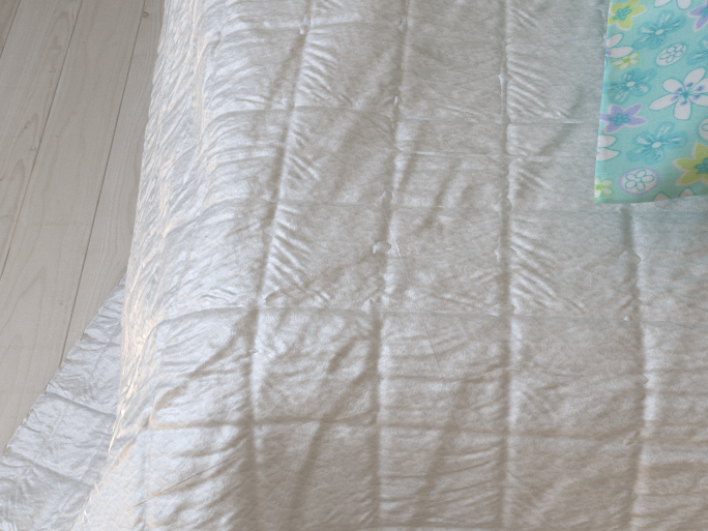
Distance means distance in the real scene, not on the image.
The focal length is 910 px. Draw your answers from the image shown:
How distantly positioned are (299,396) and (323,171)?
16cm

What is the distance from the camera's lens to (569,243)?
0.61 metres

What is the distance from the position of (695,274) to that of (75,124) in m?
1.03

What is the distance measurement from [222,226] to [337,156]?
3.8 inches

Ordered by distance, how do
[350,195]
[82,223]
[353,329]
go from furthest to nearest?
[82,223]
[350,195]
[353,329]

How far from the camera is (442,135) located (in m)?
0.67

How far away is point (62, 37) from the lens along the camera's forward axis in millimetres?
1467

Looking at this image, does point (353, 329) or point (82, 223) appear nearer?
point (353, 329)

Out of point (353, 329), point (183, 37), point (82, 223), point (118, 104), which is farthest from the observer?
point (118, 104)

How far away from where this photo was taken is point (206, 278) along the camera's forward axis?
64 cm

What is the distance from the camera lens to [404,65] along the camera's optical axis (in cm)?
70

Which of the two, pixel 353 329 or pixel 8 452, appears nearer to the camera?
pixel 353 329

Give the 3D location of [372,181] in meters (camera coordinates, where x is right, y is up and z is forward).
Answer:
(0.01, 0.06, 0.65)

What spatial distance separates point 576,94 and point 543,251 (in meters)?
0.14

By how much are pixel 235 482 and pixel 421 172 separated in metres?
0.24

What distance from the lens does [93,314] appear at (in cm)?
120

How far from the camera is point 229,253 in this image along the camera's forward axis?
2.08ft

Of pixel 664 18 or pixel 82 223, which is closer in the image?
pixel 664 18

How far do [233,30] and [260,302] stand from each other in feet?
0.83

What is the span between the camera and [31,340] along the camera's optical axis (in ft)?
3.90

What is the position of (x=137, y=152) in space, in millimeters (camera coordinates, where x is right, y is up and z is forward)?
(-320, 166, 1331)

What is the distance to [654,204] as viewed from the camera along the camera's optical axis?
623mm

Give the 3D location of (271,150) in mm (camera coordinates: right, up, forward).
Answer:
(-60, 84, 662)
